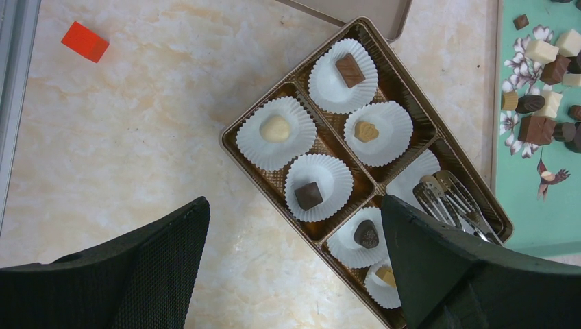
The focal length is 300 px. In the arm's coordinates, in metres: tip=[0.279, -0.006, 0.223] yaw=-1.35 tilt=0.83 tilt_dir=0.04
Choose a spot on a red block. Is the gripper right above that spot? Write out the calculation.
Red block: pixel (81, 39)
Spot straight below the gripper: (263, 173)
Error right in the image ~ -0.176 m
Error up in the image ~ 0.134 m
Image right, in the arm's axes = (cos(yaw), sin(yaw)) = (cos(-1.35), sin(-1.35)) = (0.219, -0.976)
Image up, in the arm's axes = (-sin(yaw), cos(yaw)) = (0.976, 0.219)
Move = error right * image right + error up * image up = -0.176 * (0.219, -0.976) + 0.134 * (0.976, 0.219) = (0.092, 0.201) m
Goal = tip + move = (0.279, -0.006) + (0.092, 0.201) = (0.371, 0.195) m
Length of the move = sqrt(0.092**2 + 0.201**2) = 0.221 m
Lined up (within 0.02 m)? 0.221 >= 0.02, so no
